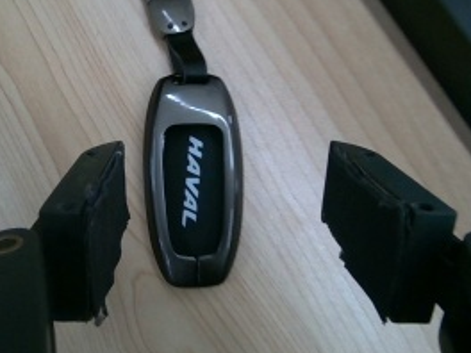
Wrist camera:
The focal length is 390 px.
If the metal clasp were set centered on the key fob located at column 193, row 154, would some of the key fob still show around it when seen from above?
Yes.
Which of the key fob or the metal clasp would a compact lightbox more easily hold for photographing?
The metal clasp.
